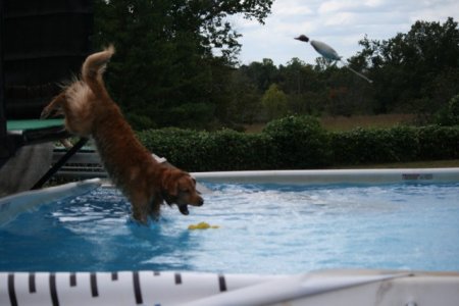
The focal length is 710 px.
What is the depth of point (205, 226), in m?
7.48
